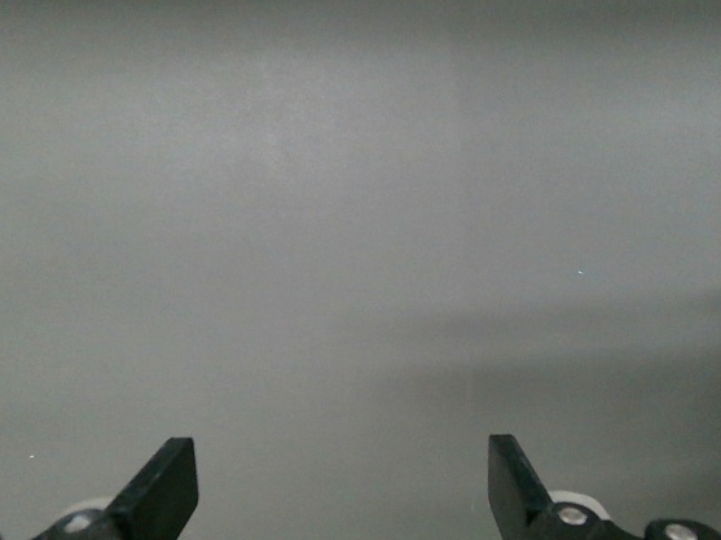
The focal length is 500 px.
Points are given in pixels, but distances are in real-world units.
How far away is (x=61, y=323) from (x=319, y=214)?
13.69 inches

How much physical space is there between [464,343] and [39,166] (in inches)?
21.41

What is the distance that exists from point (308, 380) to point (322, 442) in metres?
0.084

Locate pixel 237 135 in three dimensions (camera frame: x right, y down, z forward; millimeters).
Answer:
(-140, -154, 580)

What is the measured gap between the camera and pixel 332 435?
2.061 ft

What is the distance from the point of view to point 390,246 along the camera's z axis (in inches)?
23.21

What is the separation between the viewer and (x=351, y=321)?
0.605 meters

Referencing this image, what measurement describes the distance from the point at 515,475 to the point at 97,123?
24.27 inches

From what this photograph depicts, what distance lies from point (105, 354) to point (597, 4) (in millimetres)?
702

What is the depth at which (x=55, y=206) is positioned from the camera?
60.3cm

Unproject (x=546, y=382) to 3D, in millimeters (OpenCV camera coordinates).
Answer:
(228, 138, 604)

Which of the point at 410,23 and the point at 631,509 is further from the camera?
the point at 631,509

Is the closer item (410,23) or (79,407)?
(410,23)

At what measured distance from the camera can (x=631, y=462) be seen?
614mm

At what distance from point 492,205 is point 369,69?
20.7cm

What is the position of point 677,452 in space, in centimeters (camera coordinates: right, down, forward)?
(39.8, 22.9, 60.9)

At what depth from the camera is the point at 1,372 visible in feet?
2.091

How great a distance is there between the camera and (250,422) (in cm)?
63.1

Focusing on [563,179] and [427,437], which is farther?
[427,437]

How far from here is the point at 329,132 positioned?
574 millimetres

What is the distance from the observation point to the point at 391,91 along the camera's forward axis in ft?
1.851
